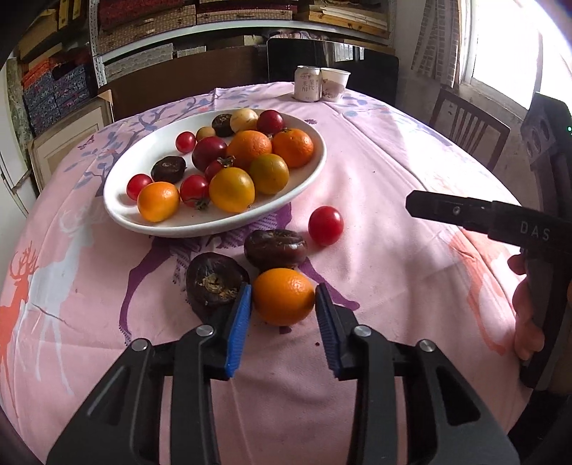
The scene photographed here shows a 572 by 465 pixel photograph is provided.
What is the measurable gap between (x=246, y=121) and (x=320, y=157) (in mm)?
128

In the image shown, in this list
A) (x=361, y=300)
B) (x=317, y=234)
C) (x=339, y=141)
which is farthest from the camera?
(x=339, y=141)

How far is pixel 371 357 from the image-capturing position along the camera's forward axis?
61 mm

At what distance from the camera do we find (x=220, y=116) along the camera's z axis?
0.286 metres

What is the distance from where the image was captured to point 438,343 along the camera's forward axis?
11.3 cm

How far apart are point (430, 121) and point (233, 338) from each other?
1049 mm

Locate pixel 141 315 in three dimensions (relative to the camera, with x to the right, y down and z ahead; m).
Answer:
(-0.105, 0.059, 0.130)

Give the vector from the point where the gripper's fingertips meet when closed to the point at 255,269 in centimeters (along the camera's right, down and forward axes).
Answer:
(-2.0, -1.0, 2.9)

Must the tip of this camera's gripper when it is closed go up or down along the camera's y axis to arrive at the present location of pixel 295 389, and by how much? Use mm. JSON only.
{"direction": "down", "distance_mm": 54}

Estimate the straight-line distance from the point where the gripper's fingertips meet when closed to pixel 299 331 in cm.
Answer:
2.8

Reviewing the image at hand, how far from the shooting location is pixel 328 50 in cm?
190.1

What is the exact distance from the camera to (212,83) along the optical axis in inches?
36.42

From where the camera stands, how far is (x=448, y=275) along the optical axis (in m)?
0.149

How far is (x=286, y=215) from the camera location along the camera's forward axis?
0.196 m

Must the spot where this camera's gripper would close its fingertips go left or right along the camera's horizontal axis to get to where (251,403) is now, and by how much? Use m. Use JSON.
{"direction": "left", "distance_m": 0.018}

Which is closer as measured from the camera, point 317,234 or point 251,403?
point 251,403

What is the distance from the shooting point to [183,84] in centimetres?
86.4

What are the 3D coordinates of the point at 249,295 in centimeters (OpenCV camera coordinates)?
(-1.8, 3.2, 11.4)

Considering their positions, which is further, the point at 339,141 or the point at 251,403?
the point at 339,141

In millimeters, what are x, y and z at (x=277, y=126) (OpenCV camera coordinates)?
(-7, -140, 260)

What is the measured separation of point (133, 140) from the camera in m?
0.334

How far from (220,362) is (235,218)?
10.0 centimetres

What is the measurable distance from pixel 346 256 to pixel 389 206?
0.088 meters

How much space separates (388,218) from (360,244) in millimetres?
50

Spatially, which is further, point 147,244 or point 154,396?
point 147,244

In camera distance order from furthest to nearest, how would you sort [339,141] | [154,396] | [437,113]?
[437,113] > [339,141] > [154,396]

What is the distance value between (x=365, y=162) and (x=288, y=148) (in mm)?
121
